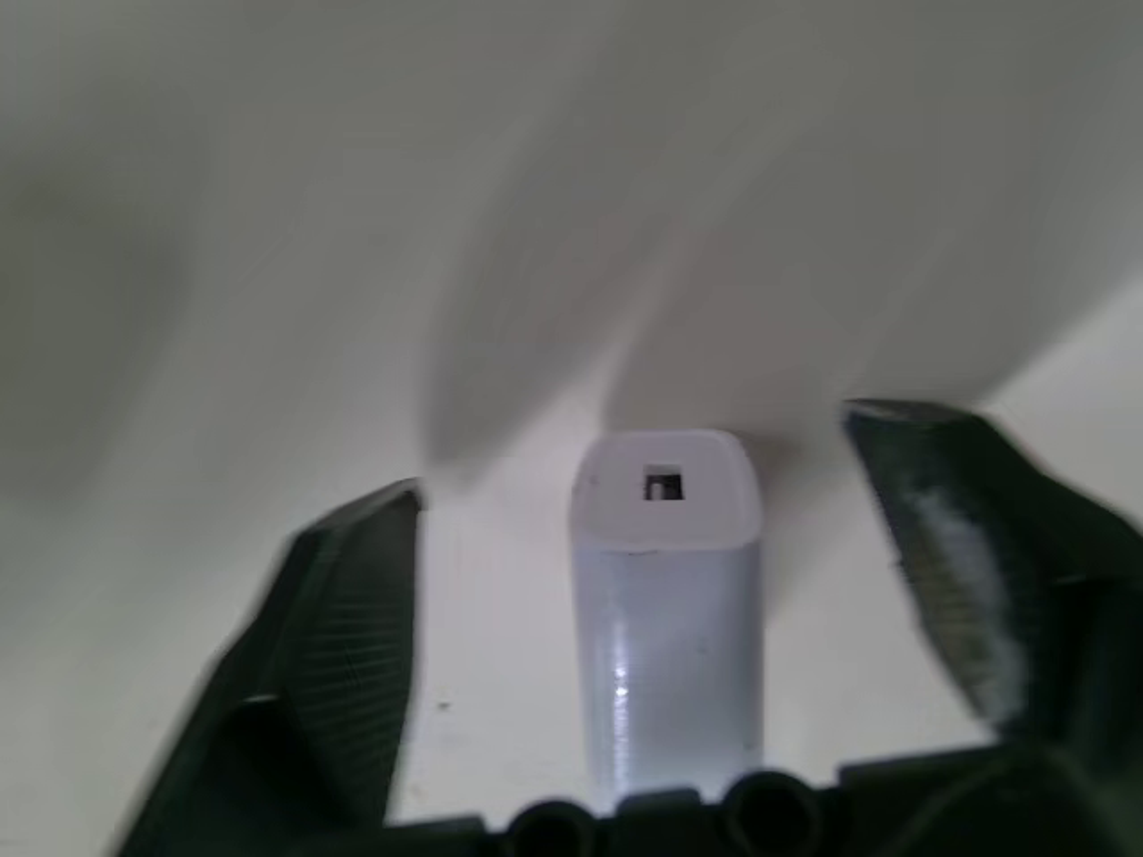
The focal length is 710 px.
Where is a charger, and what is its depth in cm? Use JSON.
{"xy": [665, 591], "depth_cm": 8.2}
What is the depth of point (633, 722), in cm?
8.8
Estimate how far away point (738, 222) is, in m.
0.098
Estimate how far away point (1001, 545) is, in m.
0.068
